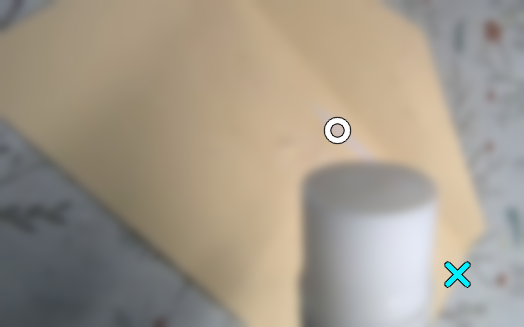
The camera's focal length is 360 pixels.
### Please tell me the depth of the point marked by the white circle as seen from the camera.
about 19.0cm

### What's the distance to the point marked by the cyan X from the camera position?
about 19.4cm

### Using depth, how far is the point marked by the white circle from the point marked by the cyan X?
about 10.9cm

